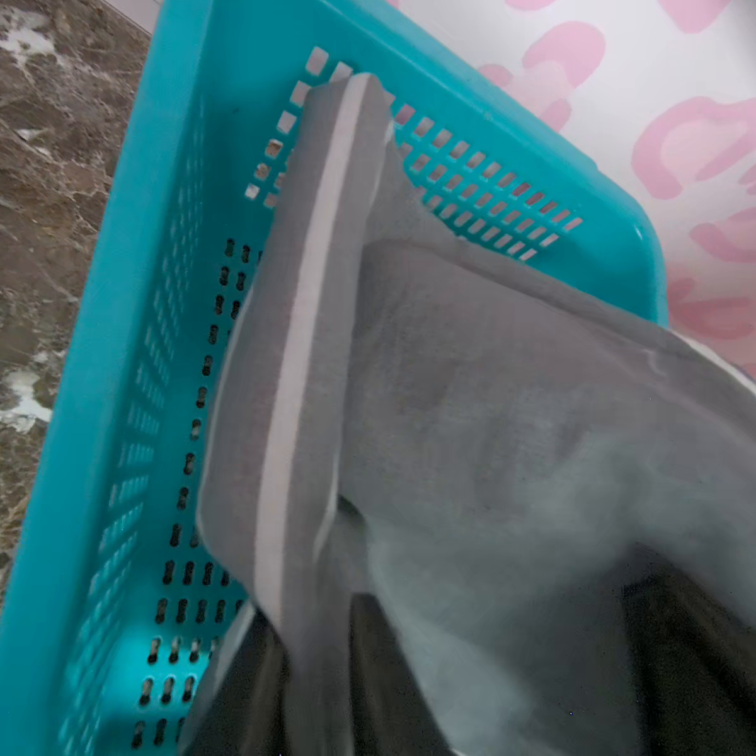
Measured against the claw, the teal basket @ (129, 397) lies left.
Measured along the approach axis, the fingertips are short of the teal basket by 25 millimeters.
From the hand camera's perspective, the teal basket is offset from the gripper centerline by 38 millimeters up.
